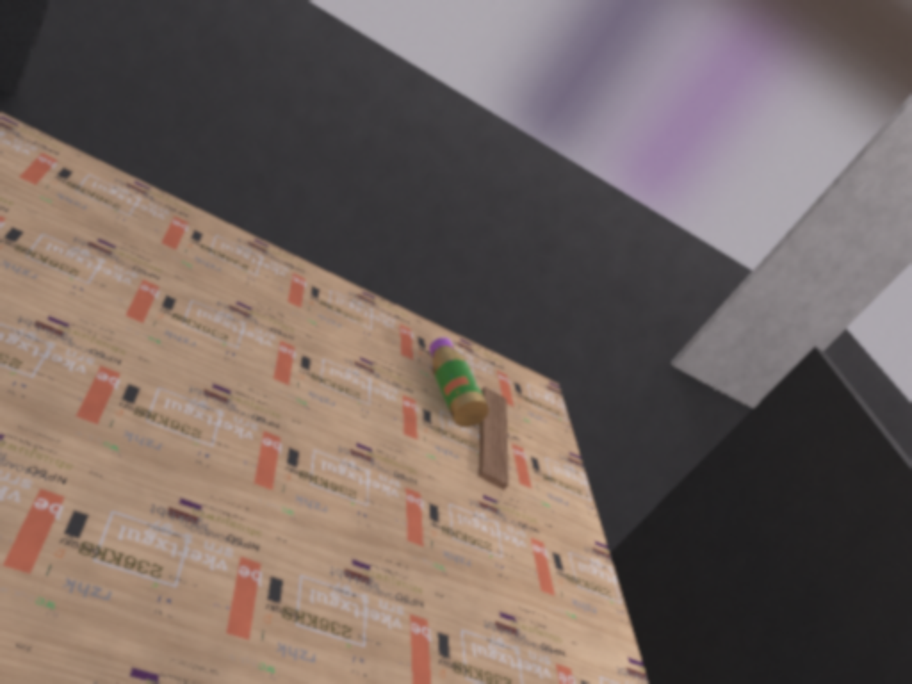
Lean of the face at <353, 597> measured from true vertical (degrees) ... 90
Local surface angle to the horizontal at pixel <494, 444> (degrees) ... 0
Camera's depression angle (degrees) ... 26
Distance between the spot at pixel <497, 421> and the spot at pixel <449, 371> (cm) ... 8.9
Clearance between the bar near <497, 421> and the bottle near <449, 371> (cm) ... 0.8
